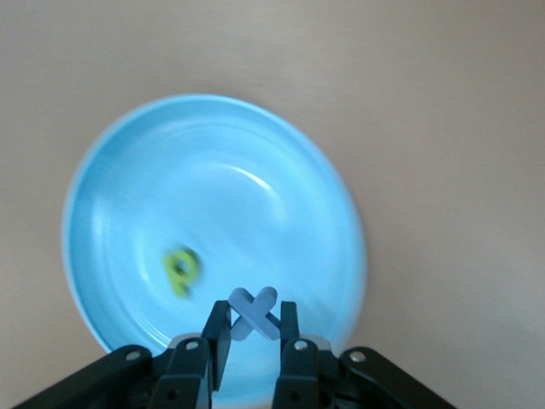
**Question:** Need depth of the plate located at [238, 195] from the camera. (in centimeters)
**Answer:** 21.6

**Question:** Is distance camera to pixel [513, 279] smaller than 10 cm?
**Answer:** nope

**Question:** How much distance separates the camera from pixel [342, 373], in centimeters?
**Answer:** 10.9

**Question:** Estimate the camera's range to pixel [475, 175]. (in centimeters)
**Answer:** 19.1

